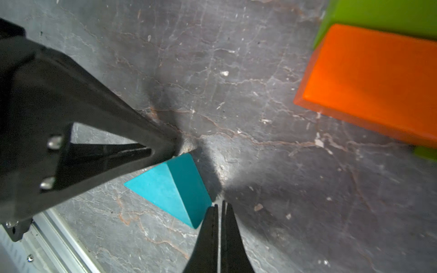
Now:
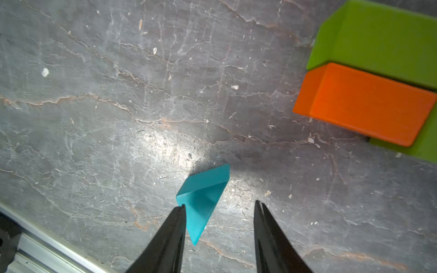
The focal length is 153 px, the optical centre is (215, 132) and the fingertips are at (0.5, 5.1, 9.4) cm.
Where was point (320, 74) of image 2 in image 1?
[321, 43]
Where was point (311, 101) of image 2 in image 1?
[307, 80]
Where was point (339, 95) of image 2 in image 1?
[349, 70]
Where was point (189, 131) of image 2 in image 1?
[174, 122]
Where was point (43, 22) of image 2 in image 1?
[69, 20]
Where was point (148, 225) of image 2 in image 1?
[130, 220]
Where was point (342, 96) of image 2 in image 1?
[354, 70]
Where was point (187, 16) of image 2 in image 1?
[180, 1]
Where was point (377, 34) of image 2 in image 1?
out of view
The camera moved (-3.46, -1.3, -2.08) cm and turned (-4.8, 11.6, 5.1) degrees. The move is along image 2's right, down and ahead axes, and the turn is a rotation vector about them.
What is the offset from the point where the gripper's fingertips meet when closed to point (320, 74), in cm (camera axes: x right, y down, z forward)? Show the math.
Match in image 1: (321, 43)
Lens distortion: small
Without the rotation = (321, 43) rotated by (4.8, -11.6, -5.1) degrees = (276, 28)
Disparity in y = 28 - 74 = -46 px
Pixels from centre = 28 - 132 = -104 px
Depth = (focal length * move down - pixels from centre * move ahead) / disparity = (153 * (-1.3) - (-104) * (-2.08)) / (-46) = (-198.9 - 216.32) / (-46) = -415.22 / (-46) = 9.0 cm
Right of the camera ≈ 6.2 cm
Down from the camera ≈ -3.2 cm
From the fingertips = (right, down, depth) - fingertips = (6.2, -3.2, 9.0) - (0.5, 5.1, 9.4) = (5.7, -8.3, -0.4) cm
Between the fingers? no
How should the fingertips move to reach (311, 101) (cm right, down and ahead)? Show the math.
Match in image 1: (307, 80)
Lens distortion: small
Without the rotation = (307, 80) rotated by (4.8, -11.6, -5.1) degrees = (266, 64)
Disparity in x = 266 - 311 = -45 px
Pixels from centre = 266 - 215 = 51 px
Depth = (focal length * move right - pixels from centre * move ahead) / disparity = (153 * (-3.46) - 51 * (-2.08)) / (-45) = (-529.38 - (-106.08)) / (-45) = -423.3 / (-45) = 9.4 cm
Right of the camera = (x - centre x) * depth / focal length = (311 - 215) * 9.4 / 153 = 5.9 cm
Down from the camera = (y - centre y) * depth / focal length = (101 - 132) * 9.4 / 153 = -1.9 cm
From the fingertips = (right, down, depth) - fingertips = (5.9, -1.9, 9.4) - (0.5, 5.1, 9.4) = (5.4, -7.0, 0.0) cm
Between the fingers? no
